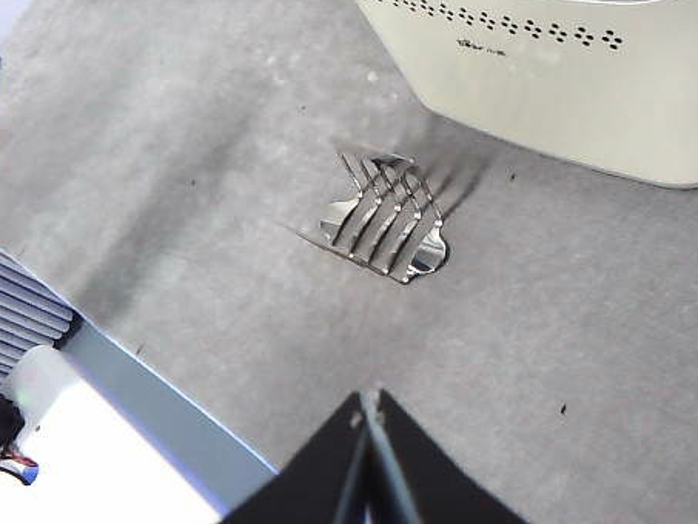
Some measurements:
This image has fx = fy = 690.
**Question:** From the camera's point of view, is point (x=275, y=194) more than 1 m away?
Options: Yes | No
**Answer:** No

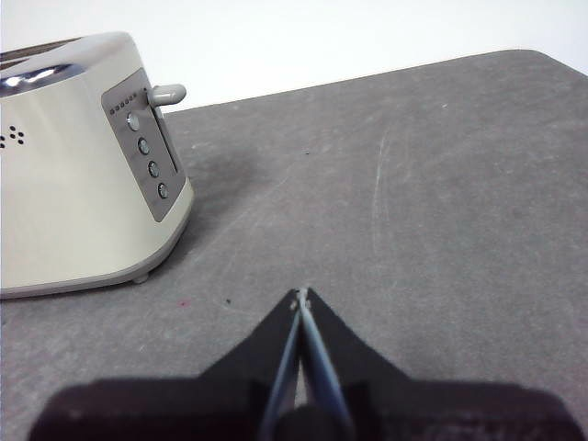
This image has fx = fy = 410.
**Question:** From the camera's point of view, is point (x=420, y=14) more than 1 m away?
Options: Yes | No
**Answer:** No

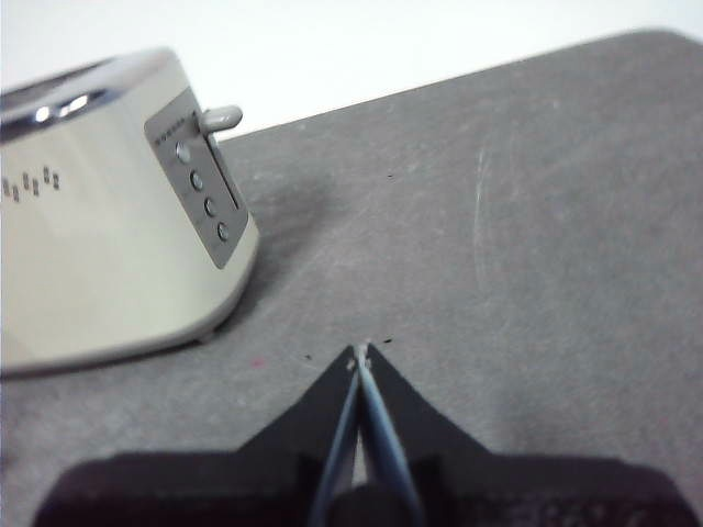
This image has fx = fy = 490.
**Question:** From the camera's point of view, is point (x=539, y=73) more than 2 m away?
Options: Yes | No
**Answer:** No

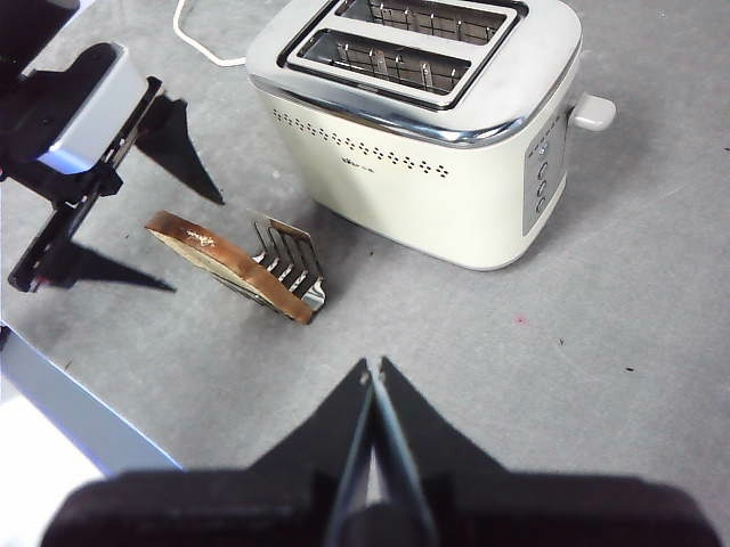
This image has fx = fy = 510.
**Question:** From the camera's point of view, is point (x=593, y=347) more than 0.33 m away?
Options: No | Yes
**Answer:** Yes

